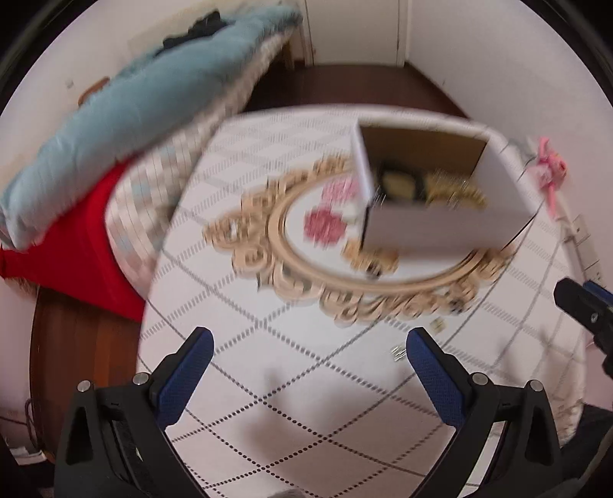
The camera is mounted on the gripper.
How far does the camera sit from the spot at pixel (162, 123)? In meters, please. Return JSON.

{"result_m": 0.300}

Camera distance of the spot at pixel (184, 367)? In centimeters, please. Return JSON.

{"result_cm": 7.6}

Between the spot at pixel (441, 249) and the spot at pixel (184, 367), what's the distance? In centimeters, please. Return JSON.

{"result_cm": 23.0}

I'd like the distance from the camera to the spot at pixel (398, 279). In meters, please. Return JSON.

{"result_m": 0.203}

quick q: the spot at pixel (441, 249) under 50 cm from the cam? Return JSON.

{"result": true}

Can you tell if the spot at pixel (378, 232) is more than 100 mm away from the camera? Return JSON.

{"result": true}

